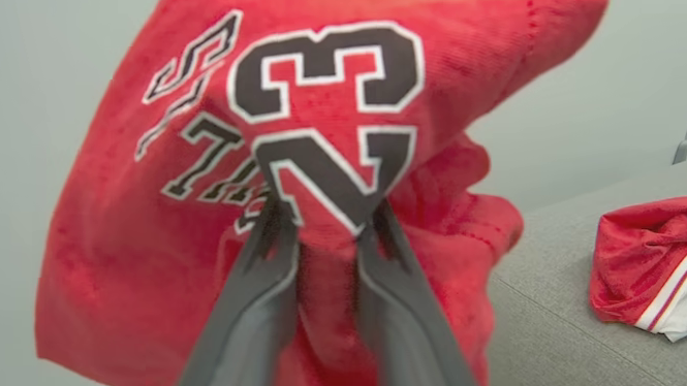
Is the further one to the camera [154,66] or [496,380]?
[496,380]

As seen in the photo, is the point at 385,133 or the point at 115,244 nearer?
the point at 385,133

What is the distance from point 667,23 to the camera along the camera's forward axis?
1.124 m

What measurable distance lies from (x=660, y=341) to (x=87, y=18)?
63.0 centimetres

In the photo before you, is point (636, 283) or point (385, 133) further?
point (636, 283)

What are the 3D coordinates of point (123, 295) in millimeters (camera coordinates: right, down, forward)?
(-51, 24, 116)

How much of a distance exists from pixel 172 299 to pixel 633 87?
127.0 cm

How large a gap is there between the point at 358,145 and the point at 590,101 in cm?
114.0

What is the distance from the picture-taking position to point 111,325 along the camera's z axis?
0.386ft

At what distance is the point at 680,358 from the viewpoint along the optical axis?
17.37 inches

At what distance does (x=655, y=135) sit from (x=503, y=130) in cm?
57.1

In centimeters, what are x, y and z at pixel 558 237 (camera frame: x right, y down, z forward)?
(24.6, 5.1, 59.6)

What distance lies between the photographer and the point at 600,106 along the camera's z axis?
1110 millimetres

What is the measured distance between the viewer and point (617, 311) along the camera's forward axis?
1.554 ft

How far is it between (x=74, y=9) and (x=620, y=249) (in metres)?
0.589

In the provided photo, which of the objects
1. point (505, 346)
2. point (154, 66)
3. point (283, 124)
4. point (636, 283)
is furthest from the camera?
point (505, 346)

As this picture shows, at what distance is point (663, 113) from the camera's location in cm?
126.5

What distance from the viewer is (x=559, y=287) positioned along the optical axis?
1.737ft

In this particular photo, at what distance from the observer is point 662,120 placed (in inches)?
50.43

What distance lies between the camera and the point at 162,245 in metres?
0.113

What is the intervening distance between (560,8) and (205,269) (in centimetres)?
9.1

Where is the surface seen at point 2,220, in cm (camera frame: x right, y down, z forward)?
(-38.1, 3.1, 53.8)

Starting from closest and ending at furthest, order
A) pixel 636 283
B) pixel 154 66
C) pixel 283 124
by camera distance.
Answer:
pixel 283 124 → pixel 154 66 → pixel 636 283
